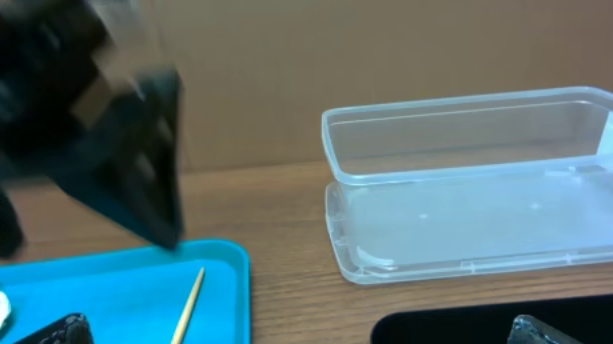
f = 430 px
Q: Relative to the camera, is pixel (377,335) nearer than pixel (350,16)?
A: Yes.
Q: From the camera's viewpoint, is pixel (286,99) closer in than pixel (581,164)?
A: No.
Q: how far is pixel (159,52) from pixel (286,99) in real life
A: 18.0 centimeters.
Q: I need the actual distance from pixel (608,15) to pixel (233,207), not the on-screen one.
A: 55.6 centimeters.
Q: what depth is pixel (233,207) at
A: 54.2 centimeters.
